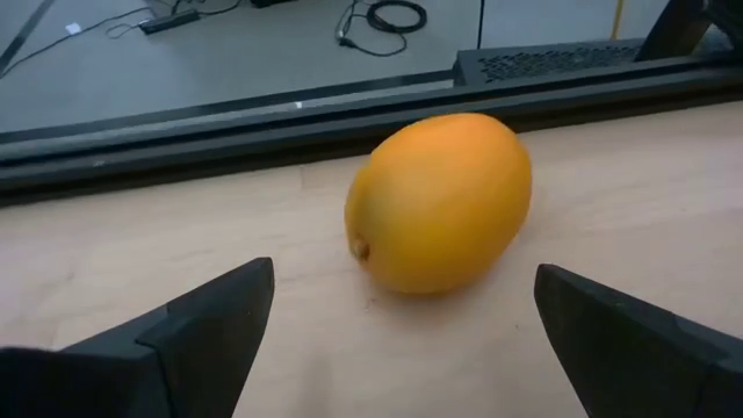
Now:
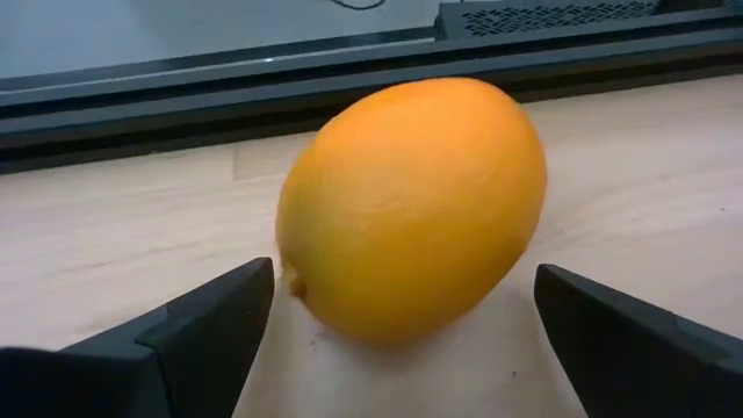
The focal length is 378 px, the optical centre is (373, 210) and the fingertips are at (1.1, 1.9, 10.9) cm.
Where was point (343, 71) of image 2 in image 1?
[379, 110]
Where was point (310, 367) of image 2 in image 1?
[363, 323]
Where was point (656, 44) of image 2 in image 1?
[632, 85]
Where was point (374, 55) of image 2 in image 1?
[403, 98]
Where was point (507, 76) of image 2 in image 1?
[511, 111]
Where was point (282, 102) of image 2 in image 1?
[336, 134]
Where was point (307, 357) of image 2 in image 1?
[361, 316]
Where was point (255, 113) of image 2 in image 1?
[317, 141]
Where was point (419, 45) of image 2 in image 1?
[439, 91]
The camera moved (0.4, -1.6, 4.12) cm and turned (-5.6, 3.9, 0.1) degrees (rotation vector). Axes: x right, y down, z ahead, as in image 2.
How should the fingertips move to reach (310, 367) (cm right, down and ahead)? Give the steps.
Same point in image 1: (363, 323)
Lens distortion: small
Corrected for the turn = (363, 323) rotated by (5.6, -3.9, -0.1) degrees = (338, 284)
Disparity in y = 284 - 367 = -83 px
Pixels from centre = 284 - 210 = 74 px
Depth = (focal length * move down - pixels from centre * move ahead) / disparity = (378 * (-1.6) - 74 * 4.12) / (-83) = (-604.8 - 304.88) / (-83) = -909.68 / (-83) = 11.0 cm
Right of the camera = (x - centre x) * depth / focal length = (310 - 373) * 11.0 / 378 = -1.8 cm
Down from the camera = (y - centre y) * depth / focal length = (367 - 210) * 11.0 / 378 = 4.6 cm
Offset = (right, down, depth) - fingertips = (-1.8, 4.6, 11.0) - (1.1, 1.9, 10.9) = (-2.9, 2.7, 0.1) cm
Between the fingers? no
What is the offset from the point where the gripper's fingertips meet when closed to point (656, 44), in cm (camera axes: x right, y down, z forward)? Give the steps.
Same point in image 1: (632, 85)
Lens distortion: small
Corrected for the turn = (632, 85) rotated by (5.6, -3.9, -0.1) degrees = (604, 49)
Disparity in x = 604 - 656 = -52 px
Pixels from centre = 604 - 373 = 231 px
Depth = (focal length * move right - pixels from centre * move ahead) / disparity = (378 * 0.4 - 231 * 4.12) / (-52) = (151.2 - 951.72) / (-52) = -800.52 / (-52) = 15.4 cm
Right of the camera ~ 11.7 cm
Down from the camera ~ -6.9 cm
Offset = (right, down, depth) - fingertips = (11.7, -6.9, 15.4) - (1.1, 1.9, 10.9) = (10.6, -8.8, 4.5) cm
Between the fingers? no
